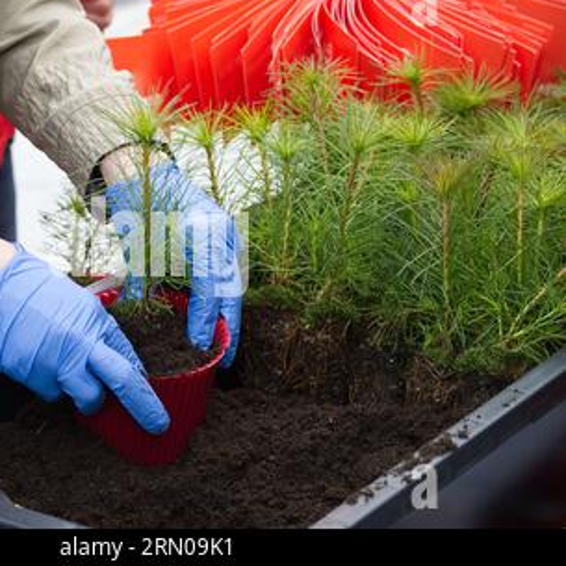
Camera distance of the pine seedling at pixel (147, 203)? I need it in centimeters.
Maybe 131.5 cm.
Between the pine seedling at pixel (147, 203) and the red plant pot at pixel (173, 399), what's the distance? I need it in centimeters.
It comes to 15.3 cm.
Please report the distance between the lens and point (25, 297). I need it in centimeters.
It's about 131.7 cm away.
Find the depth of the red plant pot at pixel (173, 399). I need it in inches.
I'd say 50.9 in.
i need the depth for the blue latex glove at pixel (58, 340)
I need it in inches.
I'd estimate 50.8 in.
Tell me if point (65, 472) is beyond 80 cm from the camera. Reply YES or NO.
YES
